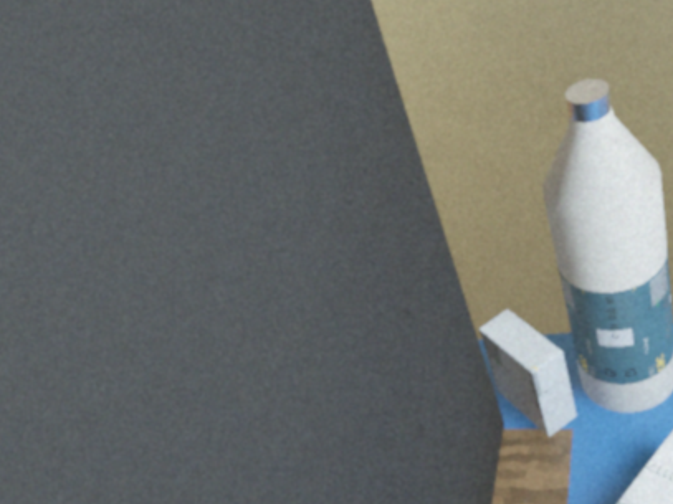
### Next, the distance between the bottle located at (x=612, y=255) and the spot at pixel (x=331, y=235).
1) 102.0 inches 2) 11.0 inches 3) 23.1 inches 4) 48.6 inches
2

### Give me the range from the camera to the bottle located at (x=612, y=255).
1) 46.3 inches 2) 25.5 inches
2

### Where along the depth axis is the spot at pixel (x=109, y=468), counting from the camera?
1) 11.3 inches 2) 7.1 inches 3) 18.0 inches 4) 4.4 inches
1

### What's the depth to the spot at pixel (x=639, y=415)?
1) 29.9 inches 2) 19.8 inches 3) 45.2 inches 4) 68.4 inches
1

